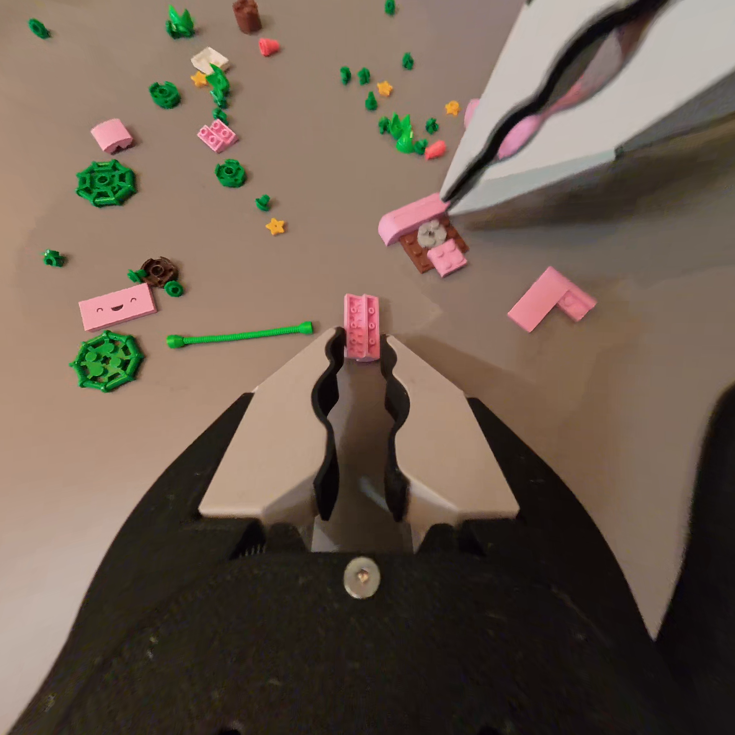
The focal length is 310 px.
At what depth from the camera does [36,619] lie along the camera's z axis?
0.391ft

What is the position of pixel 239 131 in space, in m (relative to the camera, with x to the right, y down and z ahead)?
(-0.078, -0.144, 0.188)

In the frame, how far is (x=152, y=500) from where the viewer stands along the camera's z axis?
0.065 metres

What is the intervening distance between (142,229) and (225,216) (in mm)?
43

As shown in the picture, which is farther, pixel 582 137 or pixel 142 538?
pixel 582 137

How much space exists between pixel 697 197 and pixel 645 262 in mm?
70

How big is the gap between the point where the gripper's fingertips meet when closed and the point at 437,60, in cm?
21.7

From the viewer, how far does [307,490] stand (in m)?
0.068

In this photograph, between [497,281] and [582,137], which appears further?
[497,281]

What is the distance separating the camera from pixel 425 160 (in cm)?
19.4

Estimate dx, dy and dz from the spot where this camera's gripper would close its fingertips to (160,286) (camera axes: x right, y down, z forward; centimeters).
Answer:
(-10.6, -2.7, 0.4)

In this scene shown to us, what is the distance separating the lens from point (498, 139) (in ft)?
0.424

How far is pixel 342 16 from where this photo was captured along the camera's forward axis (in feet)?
0.722

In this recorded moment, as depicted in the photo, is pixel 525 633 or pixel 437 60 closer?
pixel 525 633

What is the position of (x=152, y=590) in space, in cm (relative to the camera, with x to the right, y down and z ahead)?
(-3.6, 3.7, 5.2)

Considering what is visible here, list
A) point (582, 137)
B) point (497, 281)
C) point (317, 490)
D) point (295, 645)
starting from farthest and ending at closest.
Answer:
point (497, 281)
point (582, 137)
point (317, 490)
point (295, 645)

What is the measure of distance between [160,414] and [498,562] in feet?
0.489

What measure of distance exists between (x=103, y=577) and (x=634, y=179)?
0.313 m

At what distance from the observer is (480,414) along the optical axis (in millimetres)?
89

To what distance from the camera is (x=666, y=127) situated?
9.9 cm

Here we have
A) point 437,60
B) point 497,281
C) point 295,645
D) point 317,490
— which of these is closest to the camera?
point 295,645

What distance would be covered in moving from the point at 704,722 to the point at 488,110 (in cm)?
25.6

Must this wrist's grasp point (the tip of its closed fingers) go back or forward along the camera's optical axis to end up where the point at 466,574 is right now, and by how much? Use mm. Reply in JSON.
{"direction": "back", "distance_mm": 102}

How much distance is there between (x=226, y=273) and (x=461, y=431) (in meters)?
0.146

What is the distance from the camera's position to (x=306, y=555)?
0.053 metres

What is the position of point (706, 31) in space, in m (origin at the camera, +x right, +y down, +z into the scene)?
(0.097, -0.096, 0.088)

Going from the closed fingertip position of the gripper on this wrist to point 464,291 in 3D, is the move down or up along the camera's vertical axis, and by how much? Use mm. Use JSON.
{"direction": "up", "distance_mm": 28}
